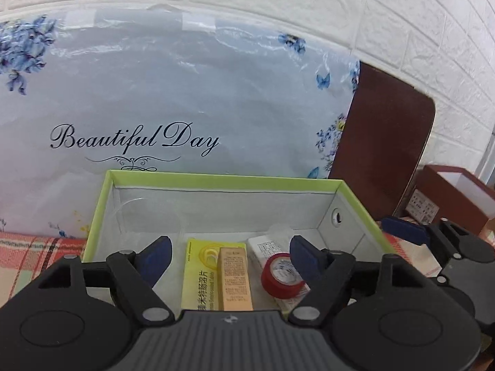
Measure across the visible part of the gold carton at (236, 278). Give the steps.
True size ≈ 2.7 cm
Edges: (217, 279), (249, 278)
Size in pixels = √((249 - 217)² + (279 - 278)²) = 32 px
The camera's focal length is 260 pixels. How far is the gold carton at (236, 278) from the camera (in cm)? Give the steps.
Distance from the camera = focal length × true size / size in pixels = 260 × 2.7 / 32 = 21.9 cm
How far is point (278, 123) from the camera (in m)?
0.261
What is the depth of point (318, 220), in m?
0.334
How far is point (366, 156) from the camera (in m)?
0.321
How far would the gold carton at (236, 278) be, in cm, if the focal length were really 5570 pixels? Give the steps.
Distance from the camera = focal length × true size / size in pixels = 5570 × 2.7 / 32 = 470.0 cm
